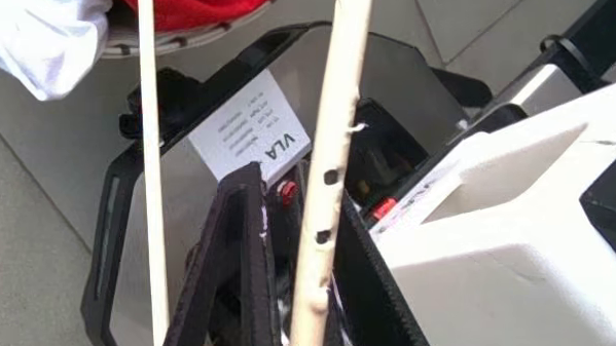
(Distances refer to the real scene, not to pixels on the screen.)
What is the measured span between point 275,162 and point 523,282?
0.37 m

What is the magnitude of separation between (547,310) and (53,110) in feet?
2.04

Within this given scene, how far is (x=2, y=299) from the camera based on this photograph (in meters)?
0.76

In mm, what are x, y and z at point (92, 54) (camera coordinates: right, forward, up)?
(-142, 426, 77)

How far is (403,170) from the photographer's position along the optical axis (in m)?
0.76

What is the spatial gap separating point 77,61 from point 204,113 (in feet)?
0.60

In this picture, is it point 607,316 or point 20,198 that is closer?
point 607,316

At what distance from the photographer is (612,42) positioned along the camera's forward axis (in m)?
0.61

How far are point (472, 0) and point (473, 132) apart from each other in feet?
2.05

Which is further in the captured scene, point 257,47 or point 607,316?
point 257,47

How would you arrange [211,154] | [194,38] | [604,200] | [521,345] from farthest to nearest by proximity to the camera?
[211,154] > [194,38] > [521,345] > [604,200]

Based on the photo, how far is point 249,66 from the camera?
630 mm

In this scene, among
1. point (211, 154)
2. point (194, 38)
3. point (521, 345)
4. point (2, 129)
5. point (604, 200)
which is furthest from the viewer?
point (2, 129)

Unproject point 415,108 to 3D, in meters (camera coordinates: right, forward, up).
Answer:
(0.111, 0.747, 0.068)

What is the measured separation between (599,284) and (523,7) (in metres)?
1.00

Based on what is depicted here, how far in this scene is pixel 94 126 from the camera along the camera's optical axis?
791mm

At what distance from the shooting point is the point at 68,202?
78.9 centimetres

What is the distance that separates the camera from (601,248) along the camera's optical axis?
0.28 metres

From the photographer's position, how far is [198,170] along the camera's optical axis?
0.60 metres

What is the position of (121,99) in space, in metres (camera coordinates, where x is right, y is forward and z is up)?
(-0.230, 0.803, 0.090)

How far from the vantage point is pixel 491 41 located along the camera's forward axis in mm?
1172

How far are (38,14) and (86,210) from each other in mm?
435
